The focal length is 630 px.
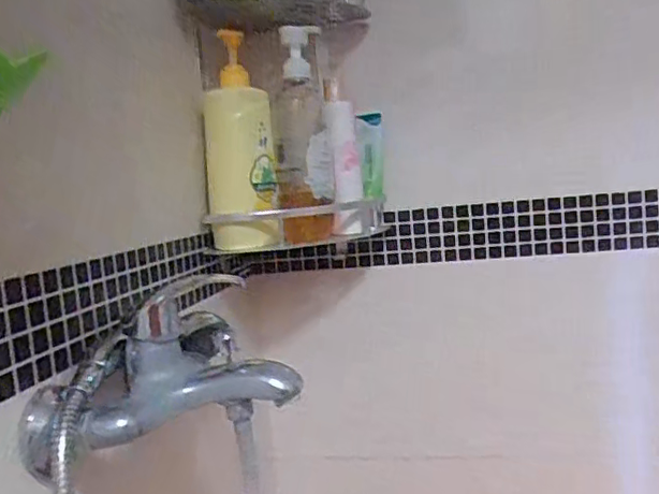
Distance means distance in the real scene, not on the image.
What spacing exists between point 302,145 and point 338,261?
8.30 inches

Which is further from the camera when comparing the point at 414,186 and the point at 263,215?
the point at 414,186

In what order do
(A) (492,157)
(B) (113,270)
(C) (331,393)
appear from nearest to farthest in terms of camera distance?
(B) (113,270), (C) (331,393), (A) (492,157)

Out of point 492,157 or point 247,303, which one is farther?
point 492,157

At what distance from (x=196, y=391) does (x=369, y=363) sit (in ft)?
1.666

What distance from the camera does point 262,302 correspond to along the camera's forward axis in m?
0.965

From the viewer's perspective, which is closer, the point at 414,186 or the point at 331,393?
the point at 331,393

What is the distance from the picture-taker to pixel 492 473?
0.960 meters

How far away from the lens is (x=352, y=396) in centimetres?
97.8

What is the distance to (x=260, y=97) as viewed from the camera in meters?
0.764

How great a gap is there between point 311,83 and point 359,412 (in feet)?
1.641

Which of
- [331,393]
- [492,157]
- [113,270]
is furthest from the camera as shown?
[492,157]

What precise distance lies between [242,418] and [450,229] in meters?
0.492

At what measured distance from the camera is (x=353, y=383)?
0.978 metres

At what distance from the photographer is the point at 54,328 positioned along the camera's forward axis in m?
0.494

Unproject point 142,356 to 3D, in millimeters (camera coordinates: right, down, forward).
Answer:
(-152, 89, 514)

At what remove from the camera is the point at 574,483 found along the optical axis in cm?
94.8

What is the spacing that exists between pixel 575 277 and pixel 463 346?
19.0 cm

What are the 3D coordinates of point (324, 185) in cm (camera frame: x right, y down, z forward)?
(-0.6, -7.8, 79.7)

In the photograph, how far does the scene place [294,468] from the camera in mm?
980

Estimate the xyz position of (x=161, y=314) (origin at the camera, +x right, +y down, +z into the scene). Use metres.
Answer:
(-0.139, 0.056, 0.523)

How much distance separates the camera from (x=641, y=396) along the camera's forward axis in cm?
89.9

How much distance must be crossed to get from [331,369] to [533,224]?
14.66 inches
